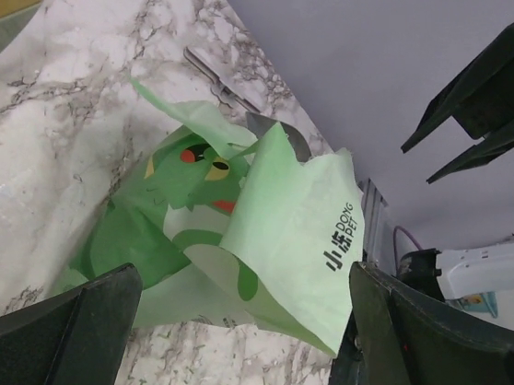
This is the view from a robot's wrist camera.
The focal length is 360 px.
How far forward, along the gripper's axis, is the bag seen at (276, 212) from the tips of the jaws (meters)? 0.054
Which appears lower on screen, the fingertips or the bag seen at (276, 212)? the fingertips
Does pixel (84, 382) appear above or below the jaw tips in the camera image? below
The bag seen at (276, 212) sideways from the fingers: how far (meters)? right 0.016
